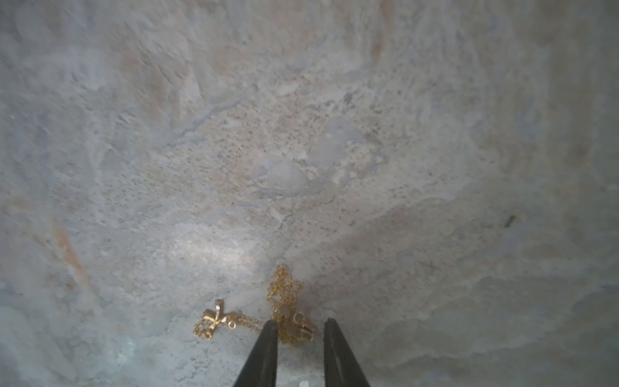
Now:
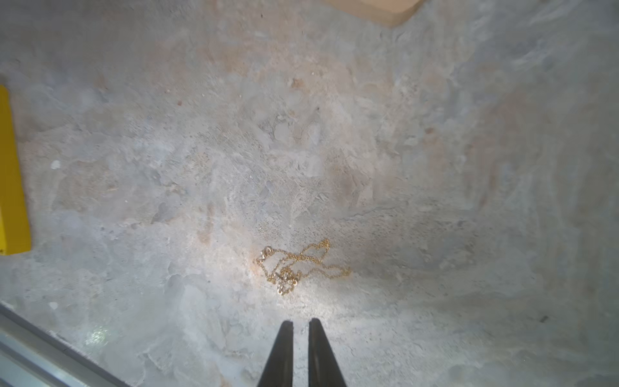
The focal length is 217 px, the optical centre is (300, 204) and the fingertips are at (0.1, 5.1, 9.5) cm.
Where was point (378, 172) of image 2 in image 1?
[196, 47]
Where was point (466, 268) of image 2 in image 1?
[375, 172]
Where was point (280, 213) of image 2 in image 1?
[75, 165]
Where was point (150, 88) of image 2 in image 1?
out of view
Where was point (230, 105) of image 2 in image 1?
out of view
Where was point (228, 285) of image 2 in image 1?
[47, 293]
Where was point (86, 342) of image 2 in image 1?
out of view
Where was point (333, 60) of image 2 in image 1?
out of view
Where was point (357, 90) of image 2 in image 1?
out of view
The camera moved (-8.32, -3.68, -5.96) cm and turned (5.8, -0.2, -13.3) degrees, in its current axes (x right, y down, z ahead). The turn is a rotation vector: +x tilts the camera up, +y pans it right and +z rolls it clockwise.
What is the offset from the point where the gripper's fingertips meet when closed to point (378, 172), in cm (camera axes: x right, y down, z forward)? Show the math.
Match in image 1: (196, 47)
Lens distortion: small
Without the rotation = (196, 47) rotated by (-5.8, 0.2, 13.3) degrees = (238, 61)
Disparity in x = 238 - 378 = -140 px
Pixels from centre = 238 - 300 = -62 px
Depth = (focal length · move right - pixels from centre · move ahead) / disparity = (217 · (-8.32) - (-62) · (-5.96)) / (-140) = (-1805.44 - 369.52) / (-140) = -2174.96 / (-140) = 15.5 cm
Right of the camera = (x - centre x) · depth / focal length = (378 - 300) · 15.5 / 217 = 5.6 cm
Down from the camera = (y - centre y) · depth / focal length = (172 - 204) · 15.5 / 217 = -2.3 cm
Offset = (right, down, depth) - fingertips = (5.6, -2.3, 15.5) - (0.1, 5.1, 9.5) = (5.5, -7.4, 6.0) cm
Would closing now pinch that exact spot? no
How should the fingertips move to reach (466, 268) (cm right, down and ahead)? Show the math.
Match in image 1: (375, 172)
Lens distortion: small
Without the rotation = (375, 172) rotated by (-5.8, 0.2, 13.3) degrees = (378, 212)
Disparity in x = 378 - 466 = -88 px
Pixels from centre = 378 - 300 = 78 px
Depth = (focal length · move right - pixels from centre · move ahead) / disparity = (217 · (-8.32) - 78 · (-5.96)) / (-88) = (-1805.44 - (-464.88)) / (-88) = -1340.56 / (-88) = 15.2 cm
Right of the camera ≈ 11.7 cm
Down from the camera ≈ 4.2 cm
Offset = (right, down, depth) - fingertips = (11.7, 4.2, 15.2) - (0.1, 5.1, 9.5) = (11.6, -0.9, 5.7) cm
Would closing now pinch that exact spot? no
